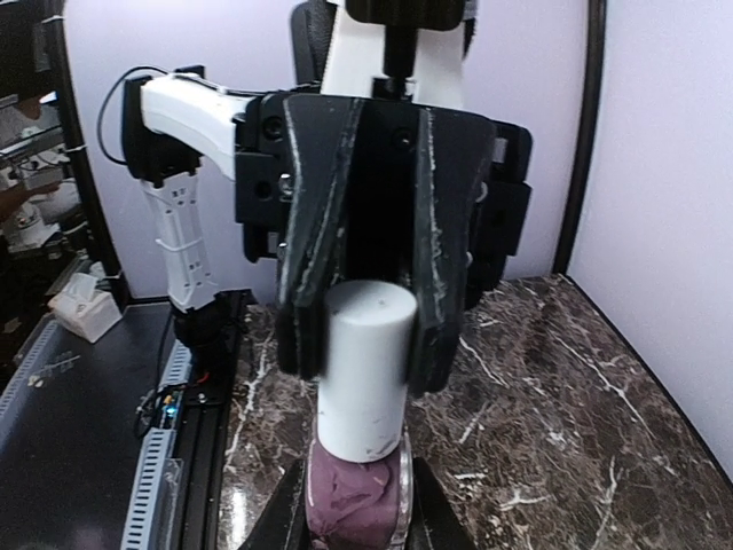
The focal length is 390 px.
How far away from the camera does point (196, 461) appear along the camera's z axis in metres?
0.464

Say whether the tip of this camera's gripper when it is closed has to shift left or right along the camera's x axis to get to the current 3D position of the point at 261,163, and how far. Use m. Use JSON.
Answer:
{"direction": "left", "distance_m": 0.031}

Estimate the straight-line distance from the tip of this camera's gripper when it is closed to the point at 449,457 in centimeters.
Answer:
43.7

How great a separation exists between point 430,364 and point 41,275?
1.451m

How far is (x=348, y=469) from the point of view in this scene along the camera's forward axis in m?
0.067

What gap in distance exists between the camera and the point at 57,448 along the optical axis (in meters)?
0.450

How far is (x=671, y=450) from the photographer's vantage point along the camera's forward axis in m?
0.413

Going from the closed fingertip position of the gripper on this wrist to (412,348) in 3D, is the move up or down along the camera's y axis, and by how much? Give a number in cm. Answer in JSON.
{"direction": "up", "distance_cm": 4.0}

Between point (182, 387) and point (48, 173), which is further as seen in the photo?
point (48, 173)

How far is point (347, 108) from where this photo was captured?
0.328 feet

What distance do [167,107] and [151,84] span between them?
0.042m

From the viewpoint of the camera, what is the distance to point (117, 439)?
479 mm

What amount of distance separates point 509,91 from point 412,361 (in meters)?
0.759

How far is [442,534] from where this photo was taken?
0.059 m

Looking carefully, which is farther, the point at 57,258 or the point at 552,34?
the point at 57,258

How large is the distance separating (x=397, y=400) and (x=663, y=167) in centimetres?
72.1

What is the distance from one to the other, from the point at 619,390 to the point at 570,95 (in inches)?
22.78

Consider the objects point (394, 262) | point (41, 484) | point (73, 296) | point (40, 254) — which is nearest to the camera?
point (394, 262)

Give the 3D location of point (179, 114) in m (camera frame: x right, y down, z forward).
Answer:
(-0.159, -0.146, 0.310)

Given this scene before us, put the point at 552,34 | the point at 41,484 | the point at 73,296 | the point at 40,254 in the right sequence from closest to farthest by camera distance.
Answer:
the point at 41,484 < the point at 552,34 < the point at 73,296 < the point at 40,254

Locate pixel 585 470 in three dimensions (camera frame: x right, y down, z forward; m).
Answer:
(0.311, 0.262, 0.423)

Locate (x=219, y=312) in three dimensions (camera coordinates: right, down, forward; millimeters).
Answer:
(-204, 54, 561)

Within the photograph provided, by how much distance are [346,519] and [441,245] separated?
52 mm

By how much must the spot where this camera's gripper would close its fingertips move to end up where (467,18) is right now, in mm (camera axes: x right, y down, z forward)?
(40, -143, 22)

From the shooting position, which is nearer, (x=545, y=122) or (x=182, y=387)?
(x=182, y=387)

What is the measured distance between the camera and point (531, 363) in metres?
0.602

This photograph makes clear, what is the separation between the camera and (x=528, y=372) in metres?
0.586
